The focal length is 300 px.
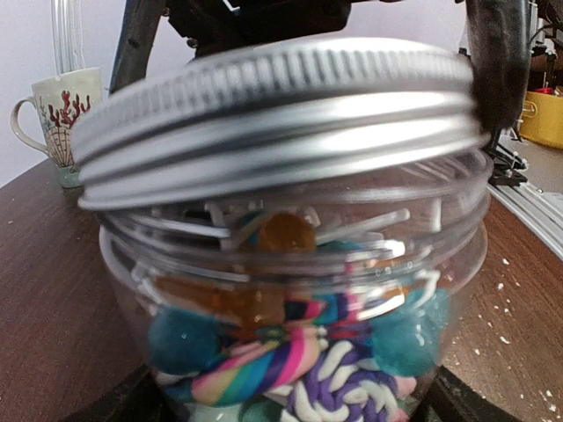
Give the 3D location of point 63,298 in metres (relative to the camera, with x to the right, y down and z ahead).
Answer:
(-0.144, 0.050, 0.147)

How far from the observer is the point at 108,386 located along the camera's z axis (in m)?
0.103

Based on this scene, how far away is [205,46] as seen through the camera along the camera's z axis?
113 mm

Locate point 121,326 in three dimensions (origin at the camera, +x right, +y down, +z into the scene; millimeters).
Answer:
(-90, 58, 136)

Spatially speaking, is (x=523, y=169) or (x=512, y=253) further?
(x=523, y=169)

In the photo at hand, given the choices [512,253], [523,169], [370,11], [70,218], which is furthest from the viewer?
[370,11]

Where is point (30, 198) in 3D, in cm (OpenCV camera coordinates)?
(-33.5, -2.8, 28.2)

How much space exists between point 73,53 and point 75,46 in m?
0.017

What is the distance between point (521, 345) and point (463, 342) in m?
0.038

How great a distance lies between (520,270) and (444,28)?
0.532m

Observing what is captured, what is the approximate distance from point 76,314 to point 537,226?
38.1 centimetres

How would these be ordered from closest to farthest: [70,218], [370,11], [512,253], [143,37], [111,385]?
[143,37] < [111,385] < [512,253] < [70,218] < [370,11]

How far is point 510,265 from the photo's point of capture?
176 millimetres

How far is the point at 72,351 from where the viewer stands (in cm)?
11.6

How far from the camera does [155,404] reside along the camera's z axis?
65 mm

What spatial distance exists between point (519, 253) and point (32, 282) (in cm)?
37.3

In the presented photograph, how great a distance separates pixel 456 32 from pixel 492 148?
1.015ft

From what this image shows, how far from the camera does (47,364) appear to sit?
0.347ft

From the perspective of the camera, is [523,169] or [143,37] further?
[523,169]

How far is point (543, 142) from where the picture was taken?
20.24 inches

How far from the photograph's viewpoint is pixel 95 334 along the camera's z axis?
0.420 ft

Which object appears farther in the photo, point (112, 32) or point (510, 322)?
point (112, 32)

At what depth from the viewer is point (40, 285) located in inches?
6.08
